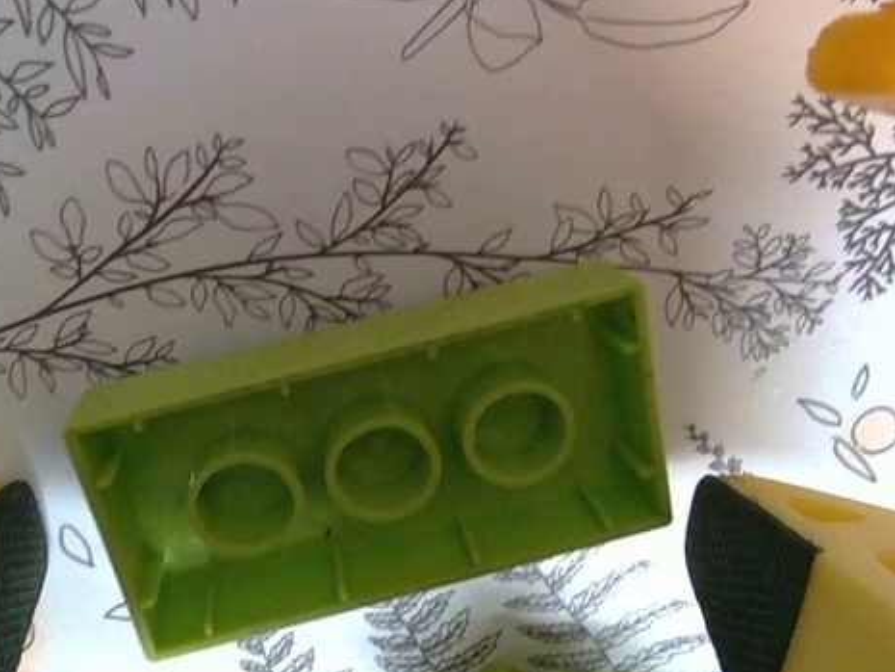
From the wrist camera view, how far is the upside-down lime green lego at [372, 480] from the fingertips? 0.6 cm.
